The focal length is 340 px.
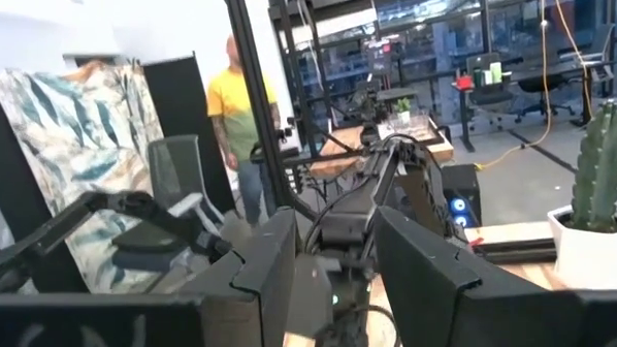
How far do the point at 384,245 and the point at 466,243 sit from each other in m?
0.839

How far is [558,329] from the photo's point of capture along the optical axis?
40mm

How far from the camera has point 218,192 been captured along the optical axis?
3492 millimetres

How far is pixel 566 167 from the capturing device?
3053 millimetres

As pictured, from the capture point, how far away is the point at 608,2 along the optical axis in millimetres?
3996

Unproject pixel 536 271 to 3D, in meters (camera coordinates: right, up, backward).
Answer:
(0.508, -0.218, -0.747)

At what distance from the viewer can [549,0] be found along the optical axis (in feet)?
13.516

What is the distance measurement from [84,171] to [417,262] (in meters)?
2.981

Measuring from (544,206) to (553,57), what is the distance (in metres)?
2.757

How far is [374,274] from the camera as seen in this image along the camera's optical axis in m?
0.417

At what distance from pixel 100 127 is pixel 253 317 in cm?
308.6

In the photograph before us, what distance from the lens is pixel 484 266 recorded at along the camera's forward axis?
0.222 ft

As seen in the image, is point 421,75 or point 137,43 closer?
point 137,43

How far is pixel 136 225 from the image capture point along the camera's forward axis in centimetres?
228.4

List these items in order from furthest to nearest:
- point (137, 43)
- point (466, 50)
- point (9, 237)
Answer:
point (466, 50), point (137, 43), point (9, 237)

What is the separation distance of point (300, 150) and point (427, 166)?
166.7 cm

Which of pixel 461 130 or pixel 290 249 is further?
pixel 461 130

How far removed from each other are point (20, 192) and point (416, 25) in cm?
466.1

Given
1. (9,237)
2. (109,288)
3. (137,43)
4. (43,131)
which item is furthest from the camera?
(137,43)

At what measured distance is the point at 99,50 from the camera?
3.714m

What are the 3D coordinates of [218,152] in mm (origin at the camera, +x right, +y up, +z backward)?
(-919, 217, -3427)

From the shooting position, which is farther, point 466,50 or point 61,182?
point 466,50

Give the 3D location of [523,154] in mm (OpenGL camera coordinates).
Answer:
(2296, 204, -3546)
